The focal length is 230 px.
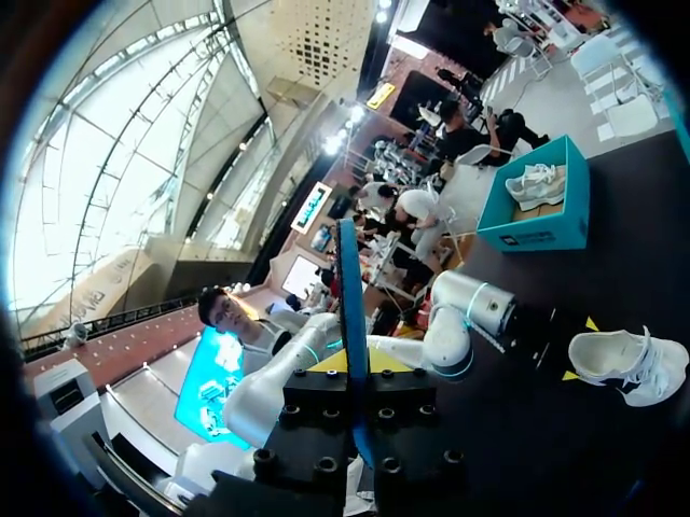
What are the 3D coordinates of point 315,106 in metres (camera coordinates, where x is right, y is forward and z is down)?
(-1.322, 5.340, -4.635)

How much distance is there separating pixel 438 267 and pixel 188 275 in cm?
599.2

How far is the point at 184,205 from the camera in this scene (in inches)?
158.99

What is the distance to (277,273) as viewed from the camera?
7.843 metres

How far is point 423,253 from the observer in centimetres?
230.5

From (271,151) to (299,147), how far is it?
2.946 ft

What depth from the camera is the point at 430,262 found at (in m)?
2.301

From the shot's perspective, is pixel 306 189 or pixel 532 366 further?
pixel 306 189

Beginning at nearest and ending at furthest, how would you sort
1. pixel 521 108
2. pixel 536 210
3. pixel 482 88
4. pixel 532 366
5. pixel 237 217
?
pixel 532 366, pixel 536 210, pixel 521 108, pixel 482 88, pixel 237 217

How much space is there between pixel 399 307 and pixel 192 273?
557.8 cm

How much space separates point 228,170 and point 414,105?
536.0cm

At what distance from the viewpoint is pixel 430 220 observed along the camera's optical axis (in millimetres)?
2188

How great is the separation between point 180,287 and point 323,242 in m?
4.871

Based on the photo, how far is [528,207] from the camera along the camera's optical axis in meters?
0.608

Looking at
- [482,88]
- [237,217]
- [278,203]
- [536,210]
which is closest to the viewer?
[536,210]

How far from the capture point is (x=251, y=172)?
19.067 ft

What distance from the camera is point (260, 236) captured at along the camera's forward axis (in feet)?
23.302

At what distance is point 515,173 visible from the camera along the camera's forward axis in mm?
646

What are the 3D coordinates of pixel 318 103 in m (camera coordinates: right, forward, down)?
(-1.229, 5.324, -4.701)

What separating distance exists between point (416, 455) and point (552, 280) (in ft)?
2.046

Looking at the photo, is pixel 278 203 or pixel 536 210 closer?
pixel 536 210

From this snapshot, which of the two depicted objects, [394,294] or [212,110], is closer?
[394,294]

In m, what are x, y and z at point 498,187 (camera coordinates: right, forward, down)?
(0.518, 0.705, -0.290)
